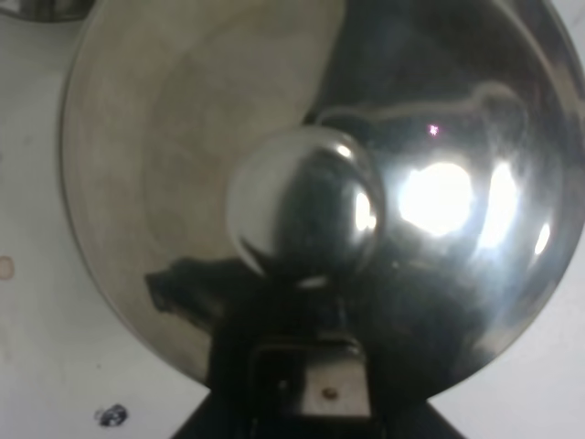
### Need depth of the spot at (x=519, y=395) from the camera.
20 cm

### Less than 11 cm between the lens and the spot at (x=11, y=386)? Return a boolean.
false

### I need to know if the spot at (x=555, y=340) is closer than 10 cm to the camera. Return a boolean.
false

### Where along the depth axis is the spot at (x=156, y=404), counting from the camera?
18 cm

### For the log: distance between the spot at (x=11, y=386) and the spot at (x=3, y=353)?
1 cm

